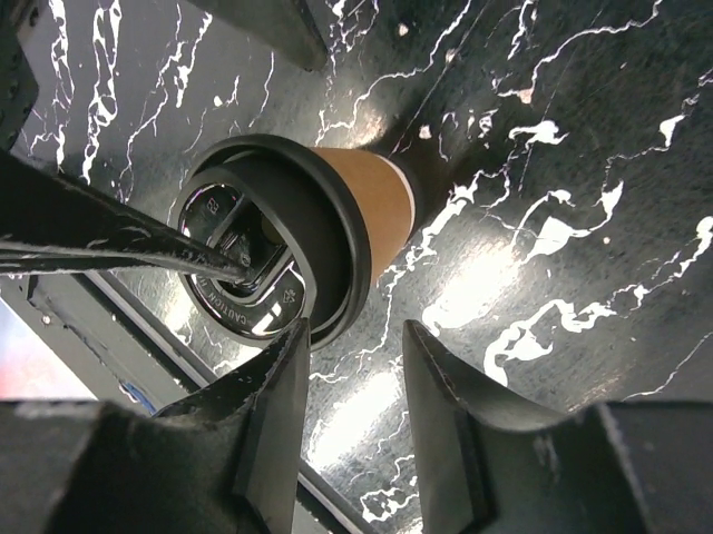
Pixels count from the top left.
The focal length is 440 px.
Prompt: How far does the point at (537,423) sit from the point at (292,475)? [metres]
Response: 0.068 metres

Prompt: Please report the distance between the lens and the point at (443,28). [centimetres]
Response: 20.0 centimetres

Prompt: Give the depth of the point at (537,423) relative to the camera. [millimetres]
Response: 66 millimetres

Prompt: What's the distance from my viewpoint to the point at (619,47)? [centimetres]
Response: 17.3 centimetres

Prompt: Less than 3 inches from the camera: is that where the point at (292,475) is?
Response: no

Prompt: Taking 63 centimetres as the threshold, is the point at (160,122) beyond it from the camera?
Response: no

